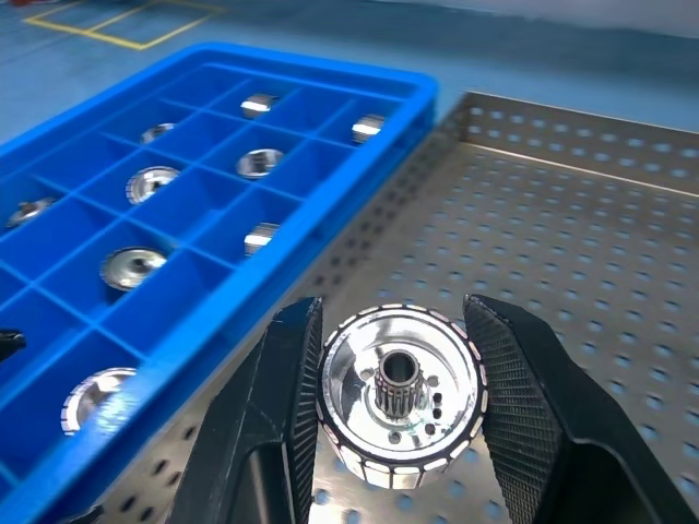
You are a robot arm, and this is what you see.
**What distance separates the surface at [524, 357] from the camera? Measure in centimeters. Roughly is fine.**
7 centimeters

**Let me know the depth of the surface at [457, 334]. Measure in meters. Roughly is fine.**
0.09 meters

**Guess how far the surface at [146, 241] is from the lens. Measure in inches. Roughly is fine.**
10 inches

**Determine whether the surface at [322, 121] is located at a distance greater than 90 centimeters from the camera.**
No

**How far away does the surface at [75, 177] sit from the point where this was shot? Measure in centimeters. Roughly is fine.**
33 centimeters

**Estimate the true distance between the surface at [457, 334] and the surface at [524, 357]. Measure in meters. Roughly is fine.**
0.02 meters

